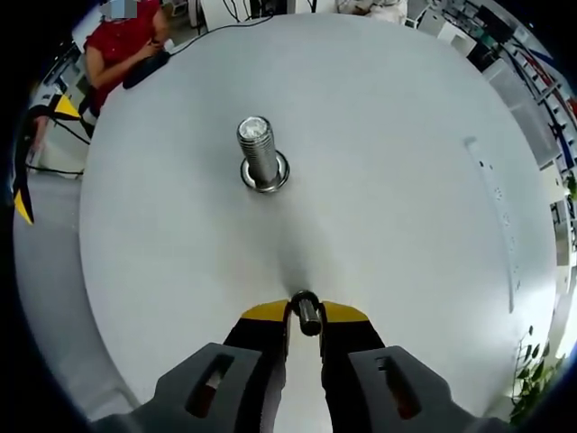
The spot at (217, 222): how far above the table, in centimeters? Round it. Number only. 0
